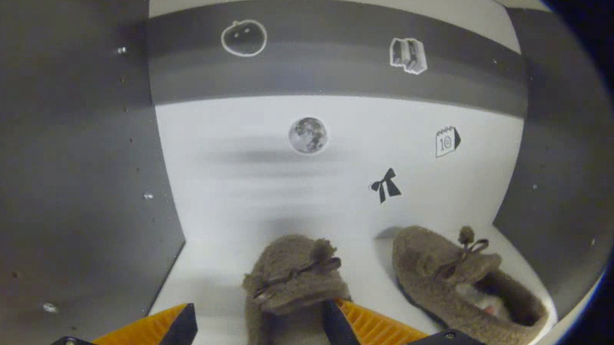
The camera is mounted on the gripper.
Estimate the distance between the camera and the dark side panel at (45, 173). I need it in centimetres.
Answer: The dark side panel at (45, 173) is at a depth of 7.2 centimeters.
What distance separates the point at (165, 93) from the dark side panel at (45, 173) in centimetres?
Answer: The estimated distance from the dark side panel at (45, 173) to the point at (165, 93) is 15.2 centimeters.
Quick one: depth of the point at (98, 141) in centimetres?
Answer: The estimated depth of the point at (98, 141) from the camera is 12.0 centimeters.
